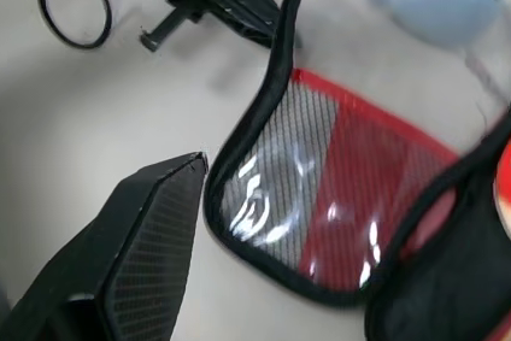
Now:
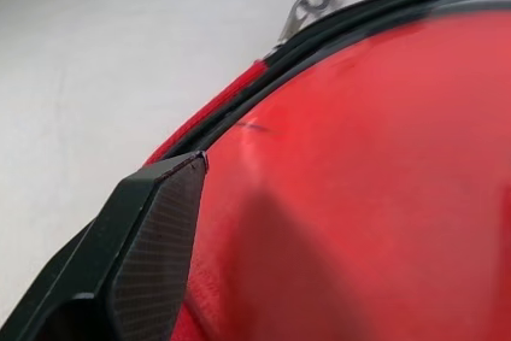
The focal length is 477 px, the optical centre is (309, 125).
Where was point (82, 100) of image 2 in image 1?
[121, 108]
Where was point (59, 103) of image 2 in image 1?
[109, 110]
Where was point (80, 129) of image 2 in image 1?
[123, 122]
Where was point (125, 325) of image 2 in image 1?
on the gripper
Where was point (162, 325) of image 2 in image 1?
on the gripper
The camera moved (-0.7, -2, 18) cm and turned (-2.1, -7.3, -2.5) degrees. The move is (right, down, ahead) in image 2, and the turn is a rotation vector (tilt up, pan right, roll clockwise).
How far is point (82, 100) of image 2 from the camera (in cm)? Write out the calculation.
Match in image 1: (121, 108)
Lens distortion: small
Corrected for the turn = (121, 108) rotated by (2.1, 7.3, 2.5) degrees = (189, 85)
Parallax in x = 189 - 82 = 107 px
Pixels from centre = 189 - 309 = -120 px
Depth = (focal length * move right - pixels from centre * move ahead) / parallax = (477 * (-0.7) - (-120) * 18) / 107 = (-333.9 - (-2160)) / 107 = 1826.1 / 107 = 17.1 cm
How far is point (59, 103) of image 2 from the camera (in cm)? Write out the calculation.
Match in image 1: (109, 110)
Lens distortion: small
Corrected for the turn = (109, 110) rotated by (2.1, 7.3, 2.5) degrees = (178, 86)
Parallax in x = 178 - 59 = 119 px
Pixels from centre = 178 - 309 = -131 px
Depth = (focal length * move right - pixels from centre * move ahead) / parallax = (477 * (-0.7) - (-131) * 18) / 119 = (-333.9 - (-2358)) / 119 = 2024.1 / 119 = 17.0 cm
